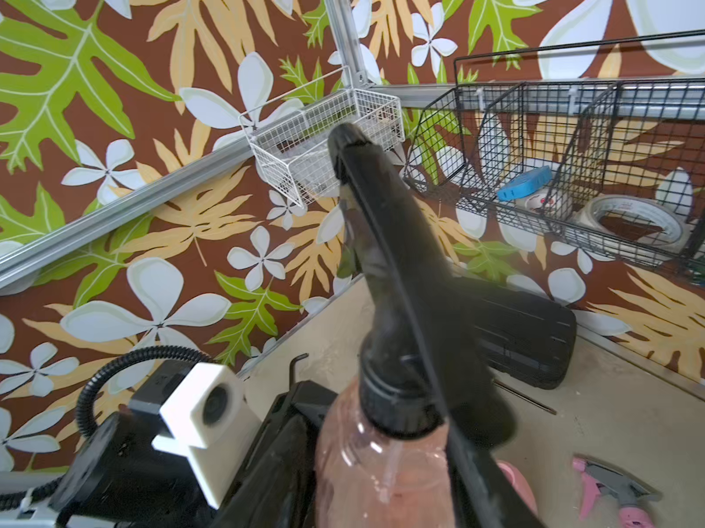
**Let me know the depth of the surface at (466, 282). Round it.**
Its depth is about 24 inches.

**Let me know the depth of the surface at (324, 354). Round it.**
Its depth is about 27 inches.

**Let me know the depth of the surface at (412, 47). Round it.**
Its depth is about 20 inches.

